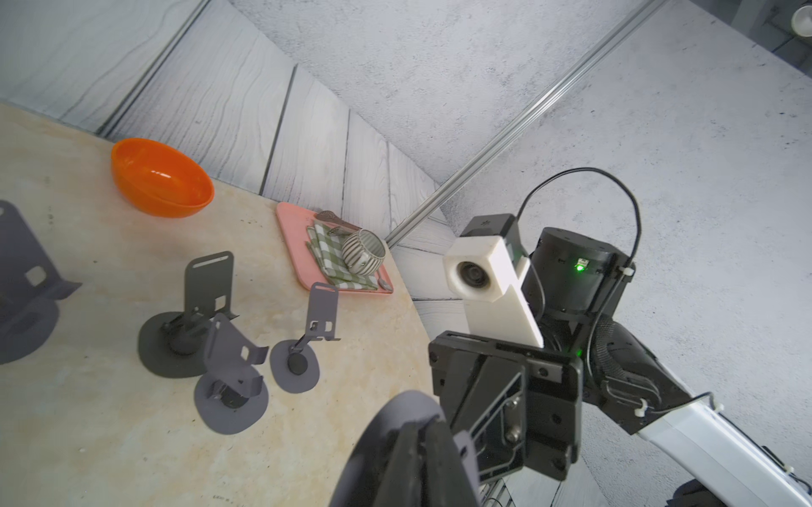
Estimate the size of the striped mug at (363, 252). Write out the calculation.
Actual size ≈ 9.8 cm
Endpoints: (354, 233), (373, 272)
Size in the image = √((373 - 354)² + (272 - 233)²) = 43 px
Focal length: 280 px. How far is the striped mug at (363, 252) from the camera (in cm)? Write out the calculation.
Distance from the camera = focal length · actual size / size in the image = 280 · 9.8 / 43 = 63.8 cm
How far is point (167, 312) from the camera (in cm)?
35.2
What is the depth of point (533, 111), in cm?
73.8
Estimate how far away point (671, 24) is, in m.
0.63
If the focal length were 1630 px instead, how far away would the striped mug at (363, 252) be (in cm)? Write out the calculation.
Distance from the camera = focal length · actual size / size in the image = 1630 · 9.8 / 43 = 371.5 cm
